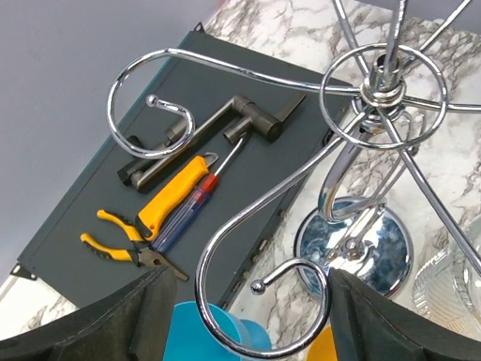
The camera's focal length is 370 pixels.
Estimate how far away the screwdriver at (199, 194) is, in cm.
48.5
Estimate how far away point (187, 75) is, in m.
0.563
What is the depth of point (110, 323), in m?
0.089
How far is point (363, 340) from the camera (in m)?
0.099
